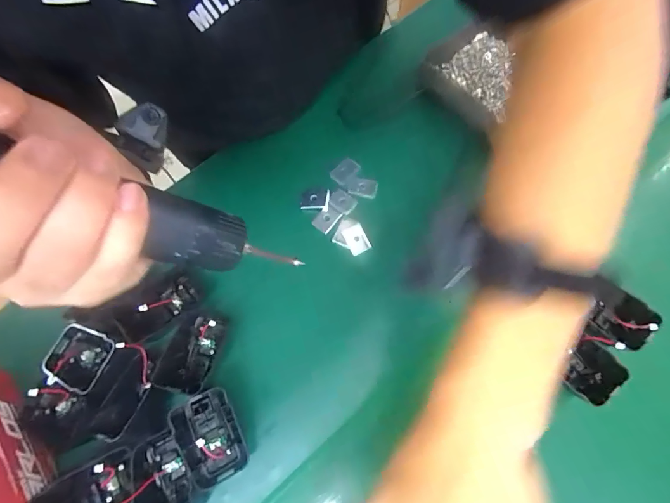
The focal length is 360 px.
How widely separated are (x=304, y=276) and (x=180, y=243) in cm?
20.4

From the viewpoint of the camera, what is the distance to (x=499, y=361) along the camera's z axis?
7.34 inches

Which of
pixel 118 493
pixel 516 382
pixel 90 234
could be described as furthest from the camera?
pixel 118 493

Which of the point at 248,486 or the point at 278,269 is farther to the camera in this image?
the point at 278,269

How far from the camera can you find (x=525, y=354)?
7.08 inches

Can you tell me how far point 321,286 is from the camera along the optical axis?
0.382 m

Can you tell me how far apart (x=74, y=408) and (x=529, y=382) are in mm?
368

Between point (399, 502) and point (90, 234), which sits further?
point (399, 502)

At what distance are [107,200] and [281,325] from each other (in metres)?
0.240

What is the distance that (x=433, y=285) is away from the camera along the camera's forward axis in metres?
0.344

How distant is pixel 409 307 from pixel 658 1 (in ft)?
0.898

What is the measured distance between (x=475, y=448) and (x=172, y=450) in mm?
250

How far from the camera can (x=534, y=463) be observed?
191 millimetres

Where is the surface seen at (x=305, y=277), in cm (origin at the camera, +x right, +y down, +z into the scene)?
(-3.0, 2.8, 38.4)

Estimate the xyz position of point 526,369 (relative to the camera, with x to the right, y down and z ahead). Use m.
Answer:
(0.098, 0.061, 0.181)

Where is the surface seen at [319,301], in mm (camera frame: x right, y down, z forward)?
(-15, 52, 380)

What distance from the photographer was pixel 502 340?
183mm

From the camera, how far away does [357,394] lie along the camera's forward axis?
1.147 ft

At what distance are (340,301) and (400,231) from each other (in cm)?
9.6

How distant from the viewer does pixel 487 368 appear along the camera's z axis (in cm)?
19.0

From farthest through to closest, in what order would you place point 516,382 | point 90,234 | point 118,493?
point 118,493 > point 516,382 > point 90,234

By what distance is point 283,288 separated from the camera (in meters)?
0.378

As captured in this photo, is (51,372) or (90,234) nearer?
(90,234)
